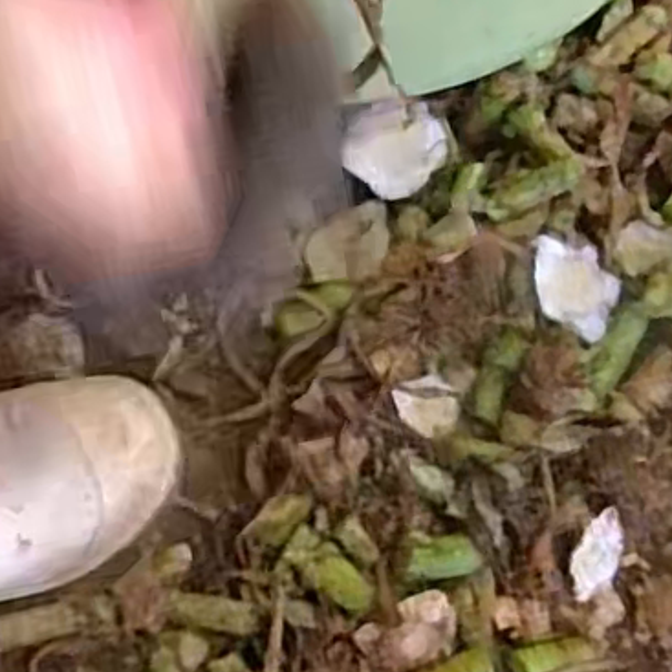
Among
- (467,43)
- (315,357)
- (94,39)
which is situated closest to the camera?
(94,39)

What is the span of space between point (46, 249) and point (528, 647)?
32.3 centimetres

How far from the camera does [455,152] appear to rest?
531 millimetres

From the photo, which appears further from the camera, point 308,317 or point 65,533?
point 308,317

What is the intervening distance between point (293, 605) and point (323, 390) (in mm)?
99

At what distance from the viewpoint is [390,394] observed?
49.1 centimetres

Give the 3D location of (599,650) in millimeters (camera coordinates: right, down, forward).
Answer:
(119, 142, 451)

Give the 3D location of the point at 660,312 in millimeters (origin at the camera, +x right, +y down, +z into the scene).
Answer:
(156, -12, 482)

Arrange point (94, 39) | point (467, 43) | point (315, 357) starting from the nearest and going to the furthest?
point (94, 39)
point (467, 43)
point (315, 357)

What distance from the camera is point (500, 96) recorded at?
0.524 m

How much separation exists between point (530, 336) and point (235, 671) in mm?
208

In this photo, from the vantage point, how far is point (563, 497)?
0.477 meters

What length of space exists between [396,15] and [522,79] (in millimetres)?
127

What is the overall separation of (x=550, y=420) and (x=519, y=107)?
0.529 feet

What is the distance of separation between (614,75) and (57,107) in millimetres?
415

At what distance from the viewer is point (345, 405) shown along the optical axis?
48.6 cm

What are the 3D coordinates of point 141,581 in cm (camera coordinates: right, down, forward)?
(-9.0, 11.5, 48.6)

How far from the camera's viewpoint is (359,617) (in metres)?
0.444

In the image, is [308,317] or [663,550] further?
[308,317]

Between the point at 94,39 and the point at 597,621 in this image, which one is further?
the point at 597,621

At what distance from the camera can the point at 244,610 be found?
0.461m

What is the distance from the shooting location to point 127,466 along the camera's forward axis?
47.8cm

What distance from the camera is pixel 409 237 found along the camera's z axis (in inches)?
20.60
